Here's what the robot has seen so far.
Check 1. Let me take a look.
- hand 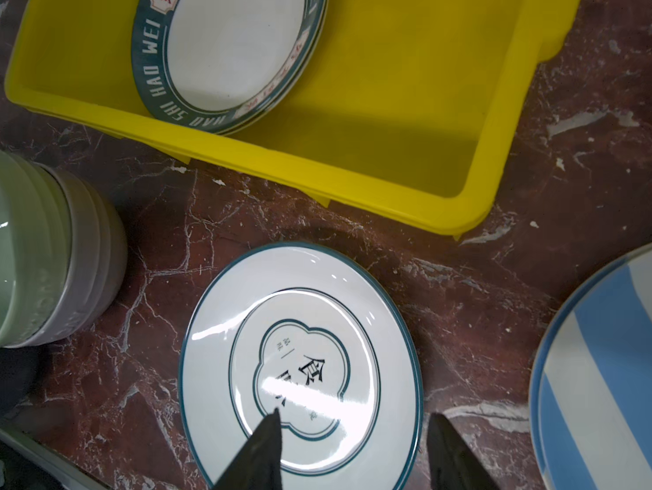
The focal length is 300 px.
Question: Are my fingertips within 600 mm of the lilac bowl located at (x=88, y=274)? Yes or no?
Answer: Yes.

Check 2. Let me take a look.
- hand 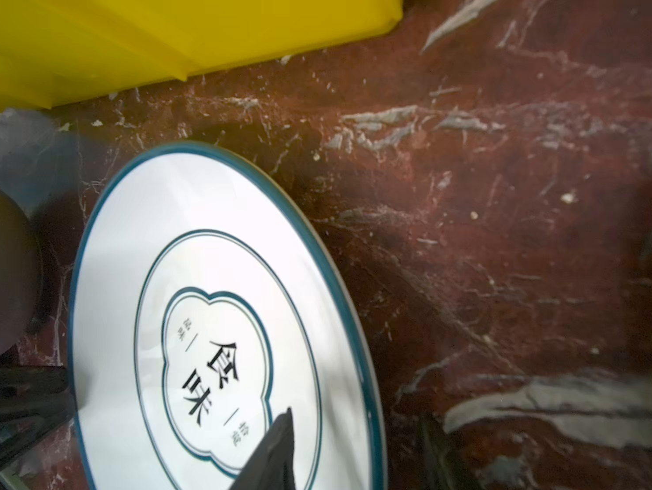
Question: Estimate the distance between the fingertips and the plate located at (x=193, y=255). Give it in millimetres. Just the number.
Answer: 105

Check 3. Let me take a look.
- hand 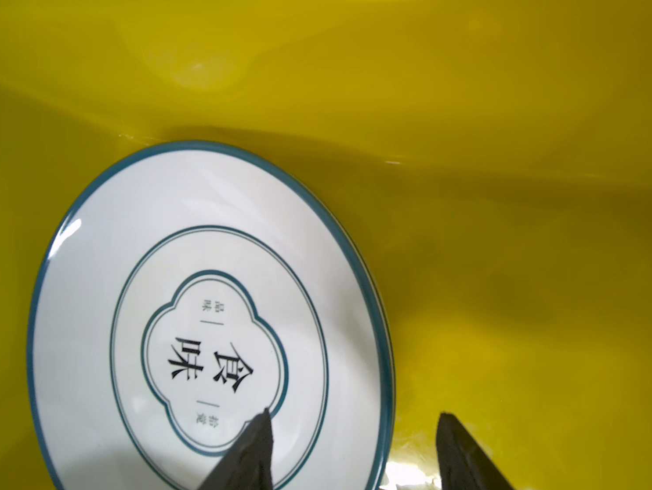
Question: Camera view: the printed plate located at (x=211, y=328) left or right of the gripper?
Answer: left

